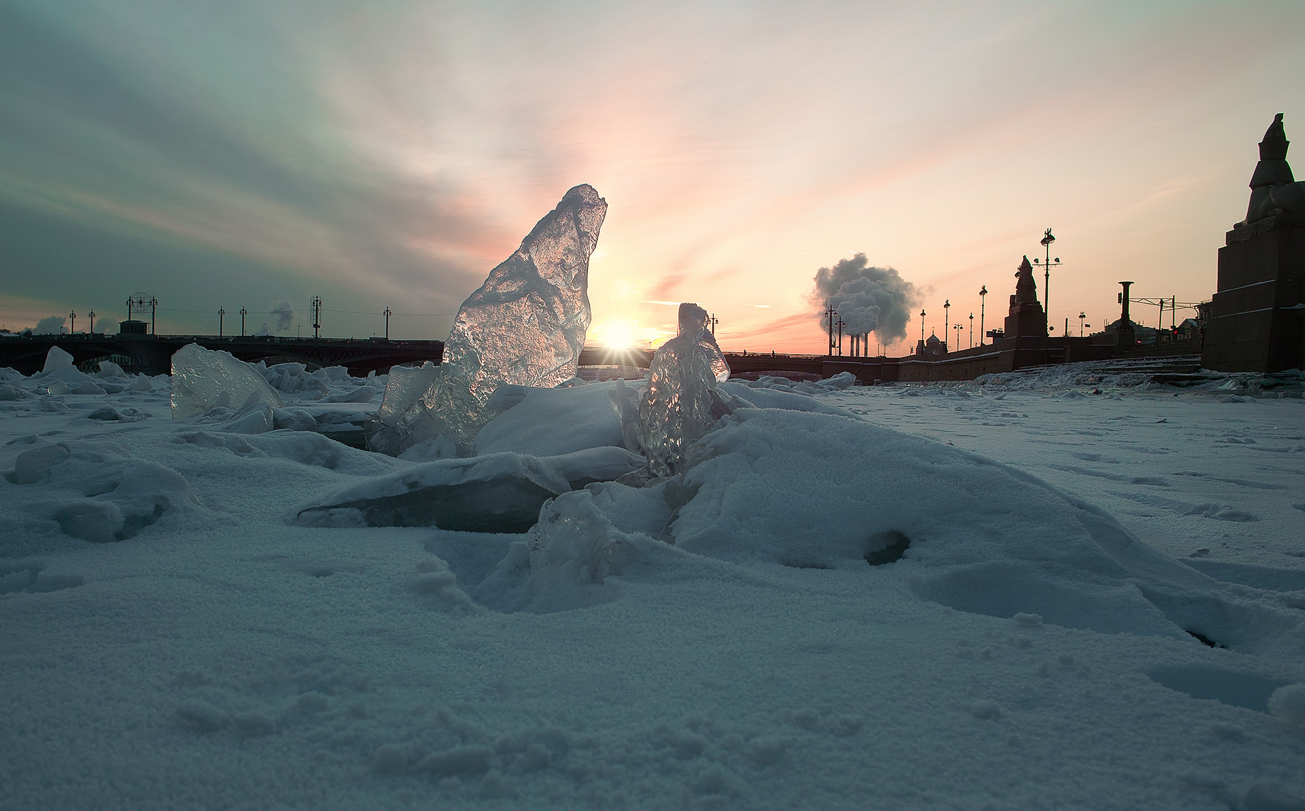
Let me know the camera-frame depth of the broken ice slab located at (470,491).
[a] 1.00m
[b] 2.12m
[b] 2.12m
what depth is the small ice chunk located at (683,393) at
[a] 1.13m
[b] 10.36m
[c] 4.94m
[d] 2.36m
[d] 2.36m
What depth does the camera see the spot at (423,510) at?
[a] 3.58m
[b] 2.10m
[b] 2.10m
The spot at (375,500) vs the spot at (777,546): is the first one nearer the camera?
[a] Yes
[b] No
[b] No
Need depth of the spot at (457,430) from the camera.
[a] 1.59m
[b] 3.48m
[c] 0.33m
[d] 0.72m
[b] 3.48m
